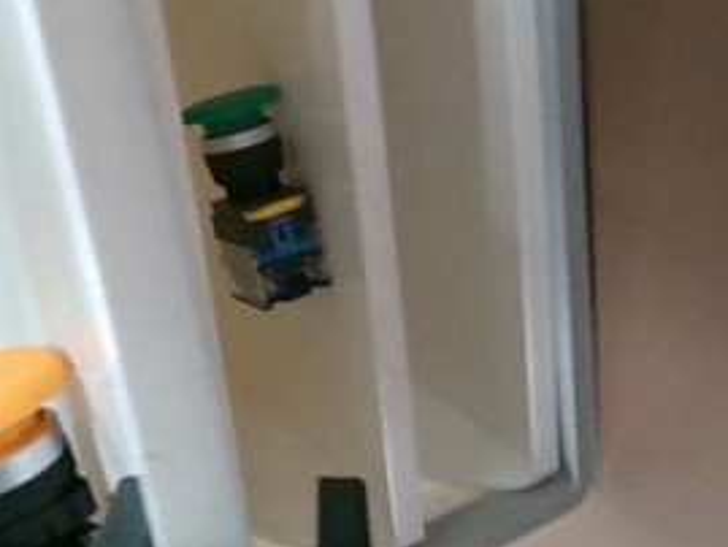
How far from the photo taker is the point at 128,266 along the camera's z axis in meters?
0.138

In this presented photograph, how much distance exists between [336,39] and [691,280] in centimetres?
14.2

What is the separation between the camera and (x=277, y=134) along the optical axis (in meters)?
0.384

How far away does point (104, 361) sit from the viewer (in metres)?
0.147

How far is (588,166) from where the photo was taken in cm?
38.3

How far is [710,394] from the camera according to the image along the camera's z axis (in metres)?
0.361

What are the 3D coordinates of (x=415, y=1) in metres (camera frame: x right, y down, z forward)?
(0.018, -0.099, 0.374)

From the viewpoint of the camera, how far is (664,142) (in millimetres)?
345

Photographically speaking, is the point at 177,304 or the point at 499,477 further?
the point at 499,477

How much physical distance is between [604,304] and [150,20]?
11.20 inches

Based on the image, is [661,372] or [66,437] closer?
[66,437]

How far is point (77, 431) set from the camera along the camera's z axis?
0.197m

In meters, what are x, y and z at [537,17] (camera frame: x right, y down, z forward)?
(0.059, -0.088, 0.355)

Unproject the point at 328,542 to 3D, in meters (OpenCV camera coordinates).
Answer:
(-0.005, 0.035, 0.143)

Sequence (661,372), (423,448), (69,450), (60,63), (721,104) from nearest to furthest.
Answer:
(60,63)
(69,450)
(721,104)
(661,372)
(423,448)

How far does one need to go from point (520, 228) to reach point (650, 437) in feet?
0.299

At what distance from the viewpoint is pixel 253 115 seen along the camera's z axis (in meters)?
0.380

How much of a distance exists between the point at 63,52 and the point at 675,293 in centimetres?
27.5

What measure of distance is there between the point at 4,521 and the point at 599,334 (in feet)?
0.888

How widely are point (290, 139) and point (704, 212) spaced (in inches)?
5.78

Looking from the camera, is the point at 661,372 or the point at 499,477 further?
the point at 499,477

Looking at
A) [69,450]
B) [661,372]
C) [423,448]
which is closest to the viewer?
[69,450]

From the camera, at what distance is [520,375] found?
16.15 inches
